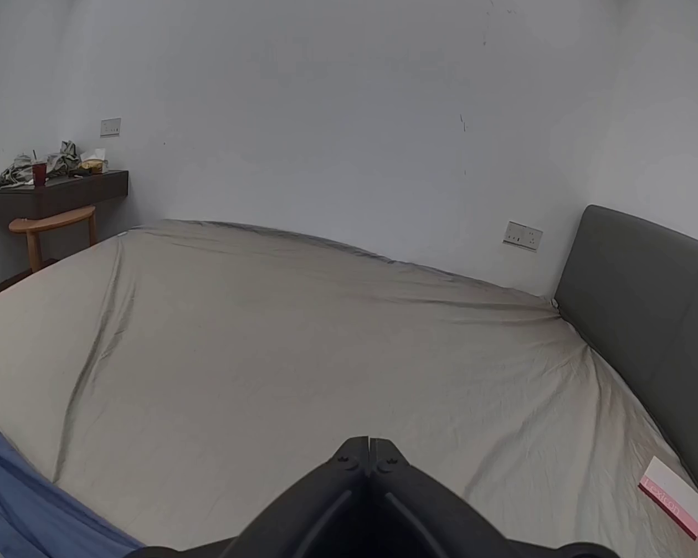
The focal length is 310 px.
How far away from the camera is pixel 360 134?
4.072ft

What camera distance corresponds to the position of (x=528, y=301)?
122.7 cm

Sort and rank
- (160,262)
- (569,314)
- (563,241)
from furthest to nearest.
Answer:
(563,241), (569,314), (160,262)

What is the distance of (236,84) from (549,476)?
1709mm

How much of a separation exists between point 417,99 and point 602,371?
48.35 inches

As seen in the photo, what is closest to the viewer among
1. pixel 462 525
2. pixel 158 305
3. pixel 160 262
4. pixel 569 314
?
pixel 462 525

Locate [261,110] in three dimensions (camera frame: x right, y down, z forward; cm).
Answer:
(-39.1, -74.8, 125.1)

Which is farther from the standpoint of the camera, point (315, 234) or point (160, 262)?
point (315, 234)

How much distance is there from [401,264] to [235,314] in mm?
796

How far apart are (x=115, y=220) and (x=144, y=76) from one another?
0.829 meters

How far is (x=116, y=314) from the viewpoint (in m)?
0.641

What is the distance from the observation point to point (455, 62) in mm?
1076

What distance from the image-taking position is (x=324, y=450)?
42.9 cm

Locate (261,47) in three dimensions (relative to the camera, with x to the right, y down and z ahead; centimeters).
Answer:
(-40.0, -104.0, 114.6)

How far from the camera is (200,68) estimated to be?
119.9 cm

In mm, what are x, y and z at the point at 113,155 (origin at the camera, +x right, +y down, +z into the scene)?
(-1335, -732, 1395)

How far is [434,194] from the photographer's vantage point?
1286 millimetres

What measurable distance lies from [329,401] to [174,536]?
34.2cm

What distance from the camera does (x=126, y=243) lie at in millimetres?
1080

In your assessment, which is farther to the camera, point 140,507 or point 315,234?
point 315,234

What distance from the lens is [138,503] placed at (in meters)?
0.274

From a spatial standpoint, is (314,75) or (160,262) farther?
(314,75)

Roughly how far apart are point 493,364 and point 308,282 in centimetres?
60.4
